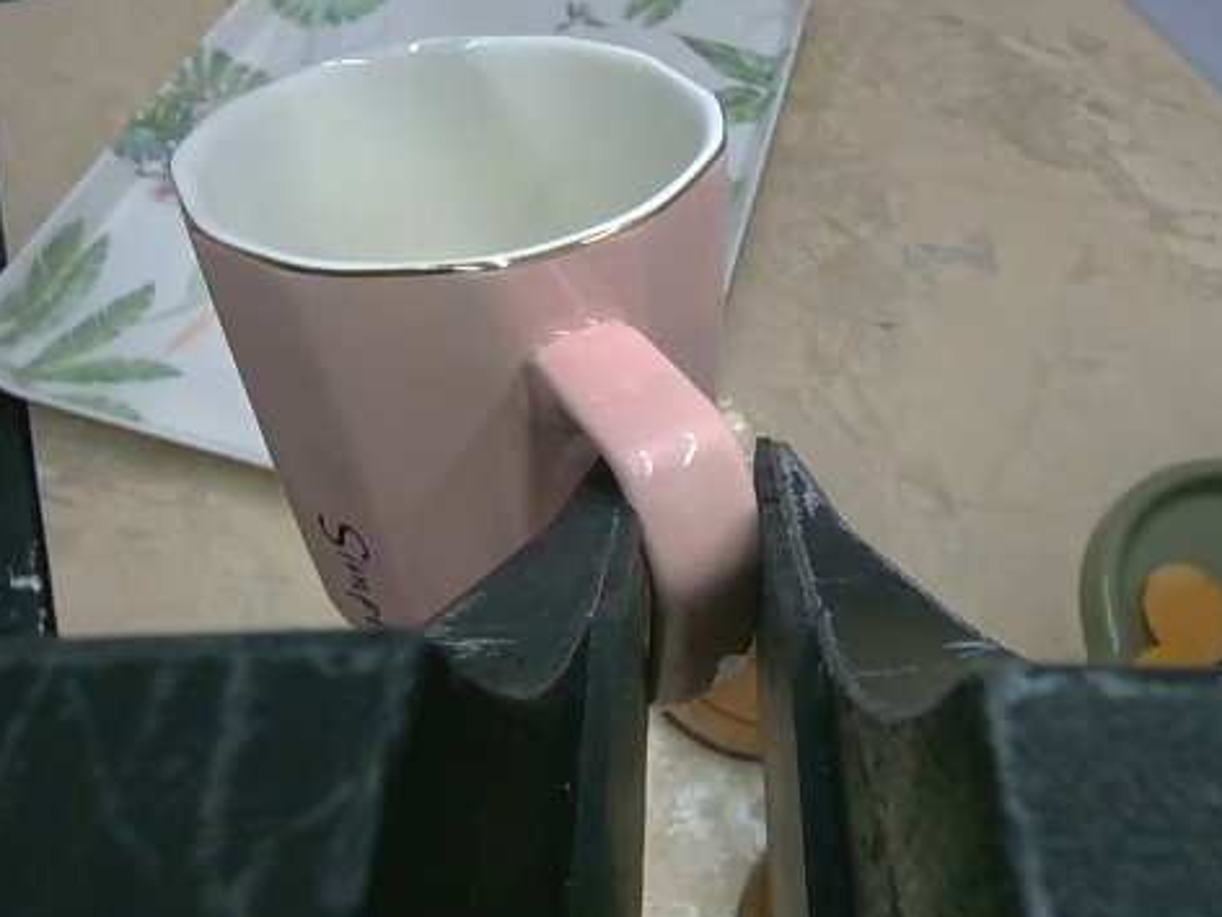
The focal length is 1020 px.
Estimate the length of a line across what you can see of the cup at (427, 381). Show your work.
True size ≈ 6.5 cm
Endpoints: (250, 396), (717, 358)
Apparent size = √((717 − 250)² + (396 − 358)²) = 469 px
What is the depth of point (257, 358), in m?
0.134
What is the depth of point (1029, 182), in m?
0.593
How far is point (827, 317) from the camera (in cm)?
51.2
